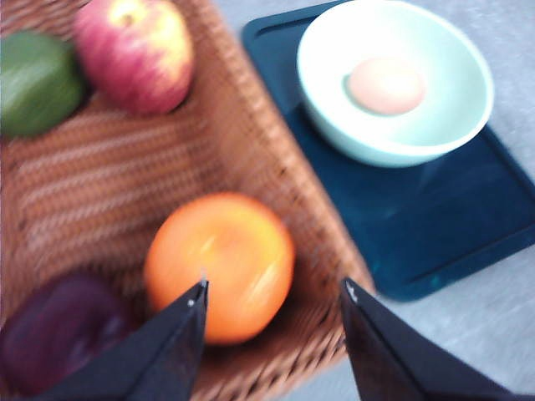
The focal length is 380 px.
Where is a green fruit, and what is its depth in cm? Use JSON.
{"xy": [33, 80], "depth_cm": 22.8}
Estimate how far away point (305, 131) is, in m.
0.309
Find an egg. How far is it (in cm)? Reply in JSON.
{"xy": [385, 85], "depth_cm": 32.3}
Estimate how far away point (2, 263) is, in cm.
21.0
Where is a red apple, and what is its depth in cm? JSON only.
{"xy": [138, 52], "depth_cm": 22.5}
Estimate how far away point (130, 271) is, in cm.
23.5
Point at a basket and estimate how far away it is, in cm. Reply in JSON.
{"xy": [251, 149], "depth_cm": 24.1}
